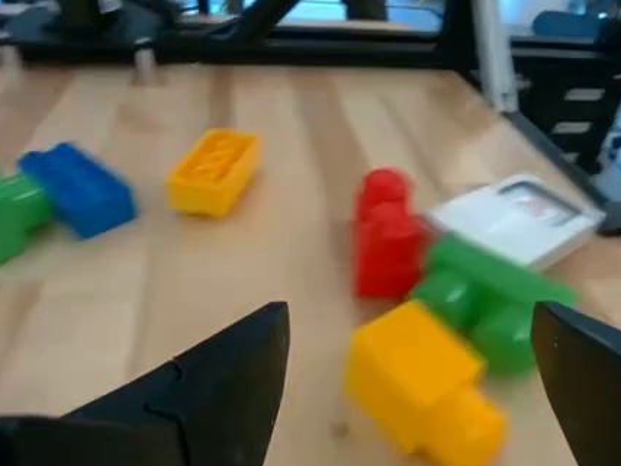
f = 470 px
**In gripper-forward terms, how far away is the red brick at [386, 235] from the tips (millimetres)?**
Roughly 102 millimetres.

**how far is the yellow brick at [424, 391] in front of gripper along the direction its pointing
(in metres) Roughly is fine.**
Estimated 0.03 metres.

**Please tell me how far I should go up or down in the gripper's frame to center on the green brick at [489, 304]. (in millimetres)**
Move 37 millimetres down.

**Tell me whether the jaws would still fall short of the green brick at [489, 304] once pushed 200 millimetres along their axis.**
no

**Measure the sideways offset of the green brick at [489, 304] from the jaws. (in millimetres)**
38 millimetres to the right or so.

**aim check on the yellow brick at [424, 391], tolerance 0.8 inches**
no

